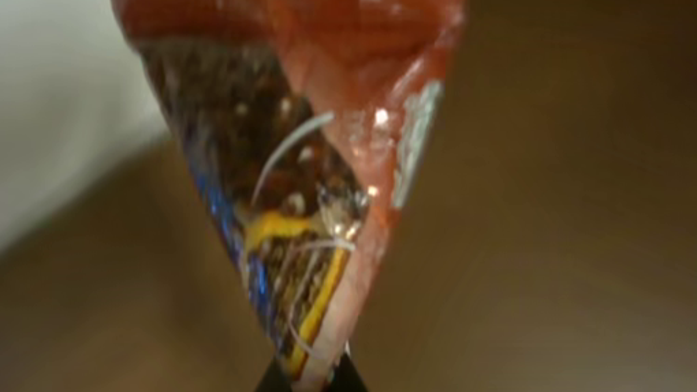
So how far away from us is pixel (685, 7) in this picture? Measure in cm. A rough figure will do. Number only.
27

What's the 3D distance pixel (685, 7) to pixel (119, 389)? Measure in cm. A rough figure will do. Number only.
39

How far is pixel (110, 294) from where the picture was taken? Measure in cm. A rough figure will do. Number only.
25

Please give distance of pixel (33, 126) from pixel (110, 294). Measure in cm. A rough figure will do. Number only.
11

